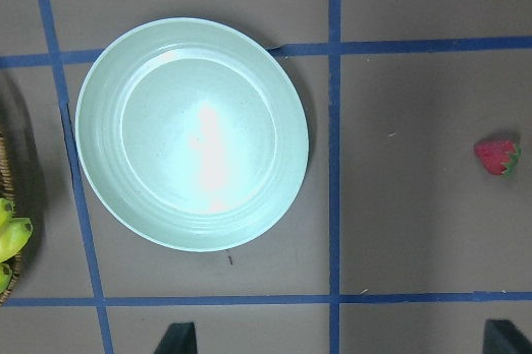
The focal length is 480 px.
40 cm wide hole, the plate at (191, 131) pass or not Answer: yes
